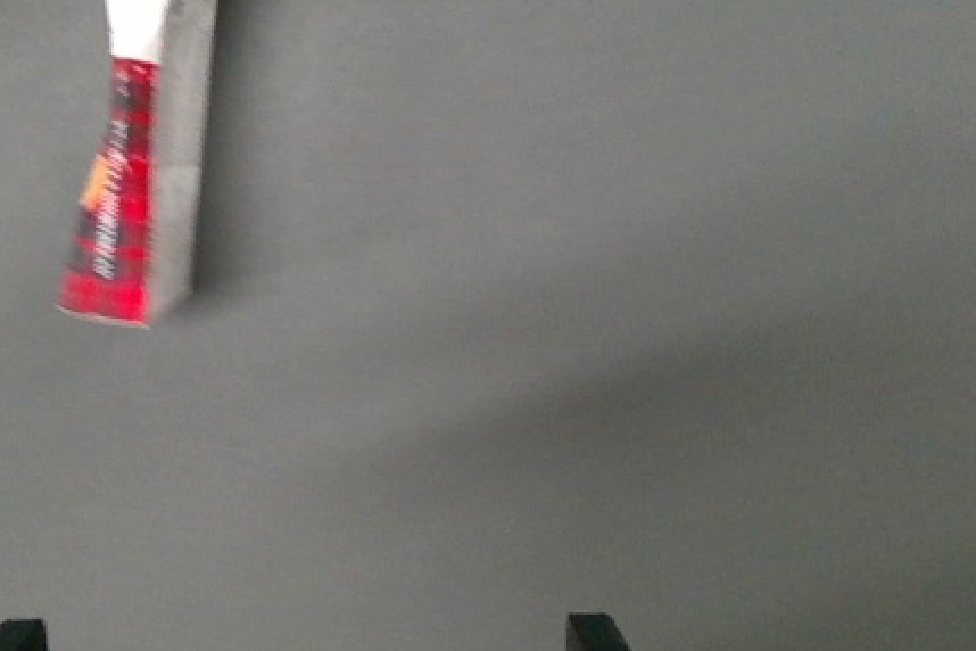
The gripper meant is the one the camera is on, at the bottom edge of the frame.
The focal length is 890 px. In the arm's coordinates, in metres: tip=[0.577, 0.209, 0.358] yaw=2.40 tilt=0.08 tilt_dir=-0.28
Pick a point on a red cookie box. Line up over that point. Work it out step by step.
Red cookie box: pixel (139, 78)
Spot straight below the gripper: (383, 310)
Error right in the image ≈ -0.102 m
Error up in the image ≈ 0.121 m
Image right, in the arm's axes = (cos(yaw), sin(yaw)) = (cos(2.40), sin(2.40)) = (-0.737, 0.675)
Image up, in the arm's axes = (-sin(yaw), cos(yaw)) = (-0.675, -0.737)
Move = error right × image right + error up × image up = -0.102 × (-0.737, 0.675) + 0.121 × (-0.675, -0.737) = (-0.007, -0.158) m
Target = tip + move = (0.577, 0.209) + (-0.007, -0.158) = (0.570, 0.051) m
Length of the move = √((-0.007)² + (-0.158)²) = 0.158 m
Lined up before the move (within 0.02 m)? 0.158 ≥ 0.02, so no
